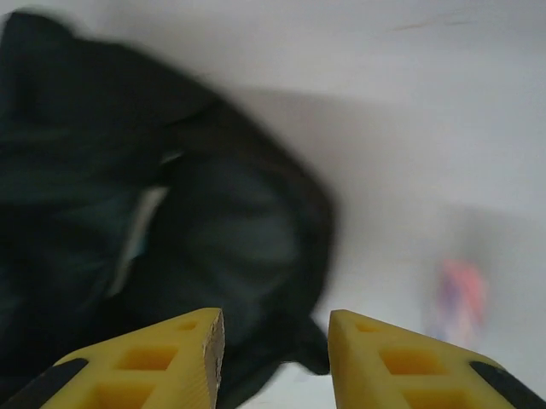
**Question:** The spot at pixel <281, 62> — depth? Don't use digits.
**Answer:** three hundred forty-two millimetres

**Question:** depth of the spot at pixel <166, 179>
Don't use digits.
**Answer:** three hundred forty-six millimetres

**Question:** From where this photo was taken, how far away is the spot at pixel <298, 210>? Don't use digits.
**Answer:** three hundred thirteen millimetres

**Question:** In the actual world, the spot at pixel <328, 97> is how far from the spot at pixel <166, 179>? Don't use digits.
**Answer:** one hundred eighty-two millimetres

**Question:** Please report the distance between the lens and the spot at pixel <45, 44>. Don't use digits.
**Answer:** three hundred nine millimetres

**Question:** Determine the distance from the spot at pixel <98, 213> to the spot at pixel <222, 187>. Don't use digits.
**Answer:** one hundred fourteen millimetres

**Question:** How far back from the lens is the spot at pixel <328, 97>? Don't use digits.
**Answer:** three hundred twenty-five millimetres

